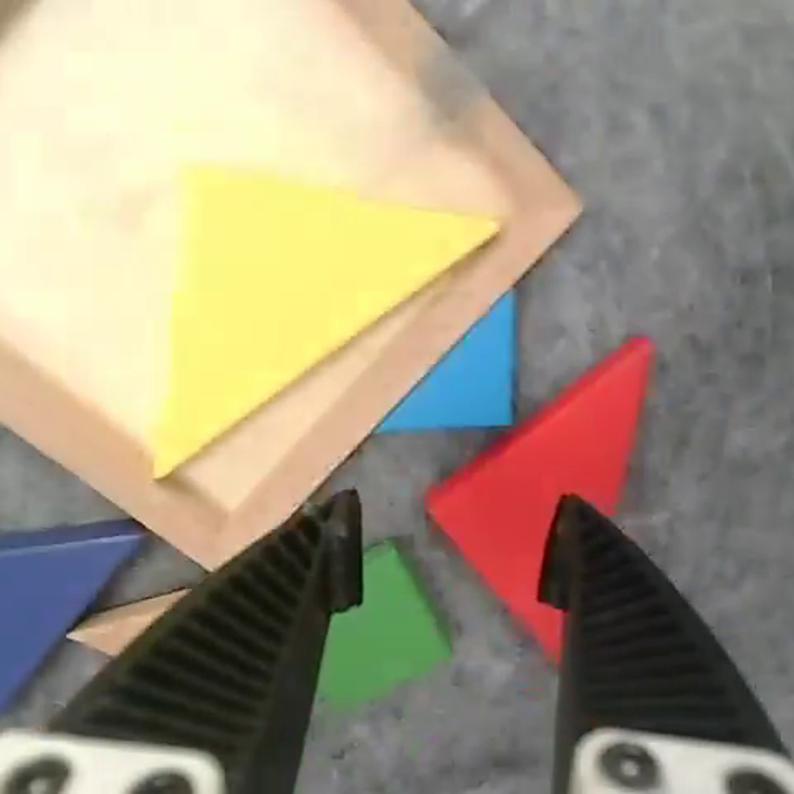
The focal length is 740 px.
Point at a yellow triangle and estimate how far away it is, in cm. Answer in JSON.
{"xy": [286, 290], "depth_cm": 16.0}
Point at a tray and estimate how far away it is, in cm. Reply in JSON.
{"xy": [15, 199], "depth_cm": 15.3}
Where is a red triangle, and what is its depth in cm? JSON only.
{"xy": [551, 472], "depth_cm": 18.3}
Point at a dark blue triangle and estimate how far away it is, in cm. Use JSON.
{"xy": [5, 604], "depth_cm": 16.5}
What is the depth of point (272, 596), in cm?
10.0
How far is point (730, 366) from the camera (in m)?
0.194
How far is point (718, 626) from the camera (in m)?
0.213
